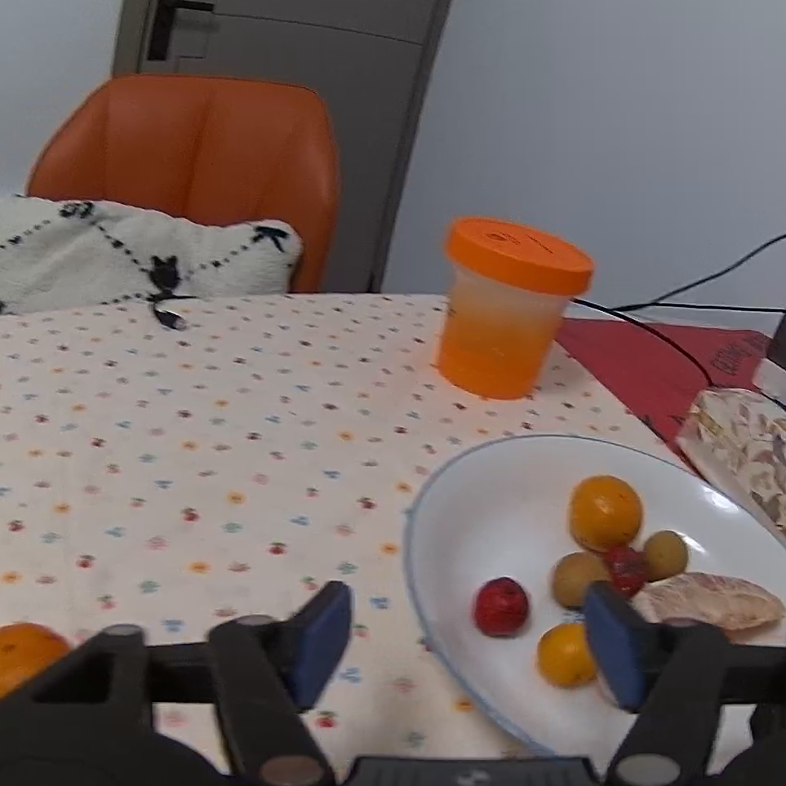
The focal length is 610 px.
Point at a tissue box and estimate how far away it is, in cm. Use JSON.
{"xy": [737, 437], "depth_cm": 38.3}
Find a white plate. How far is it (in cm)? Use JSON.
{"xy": [492, 514], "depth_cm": 29.1}
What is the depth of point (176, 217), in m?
0.707
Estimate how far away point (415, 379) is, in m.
0.419
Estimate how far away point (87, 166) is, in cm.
66.5
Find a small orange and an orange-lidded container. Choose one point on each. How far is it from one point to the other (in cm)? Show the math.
Small orange: at (606, 514), depth ~ 29.0 cm
Orange-lidded container: at (515, 274), depth ~ 36.7 cm
Offset across the image ~ 14.5 cm
Depth offset = 36.7 - 29.0 = 7.7 cm
Distance = sqrt(offset across the image**2 + depth offset**2) = sqrt(14.5**2 + 7.7**2) = 16.4 cm
